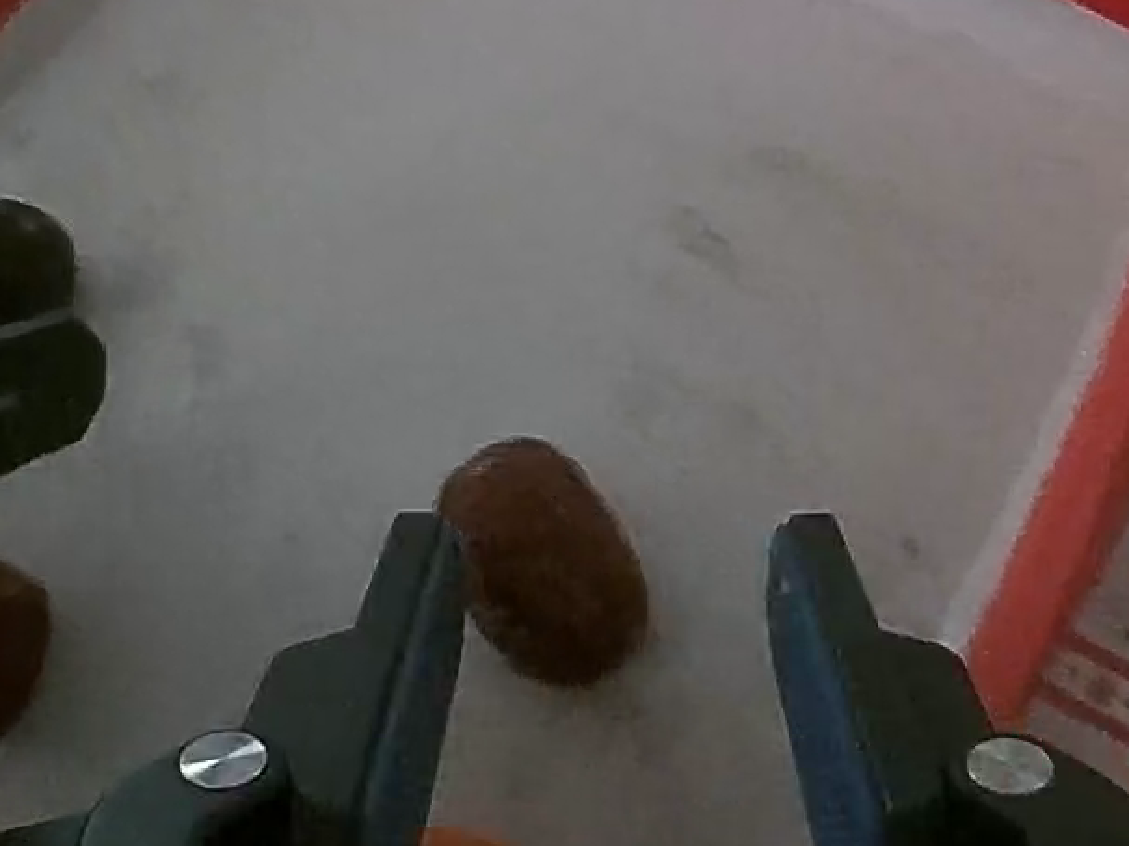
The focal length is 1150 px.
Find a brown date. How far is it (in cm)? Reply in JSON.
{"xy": [544, 556], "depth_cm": 13.2}
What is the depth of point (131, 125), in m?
0.192
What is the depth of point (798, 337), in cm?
16.2
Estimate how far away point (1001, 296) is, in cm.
16.3
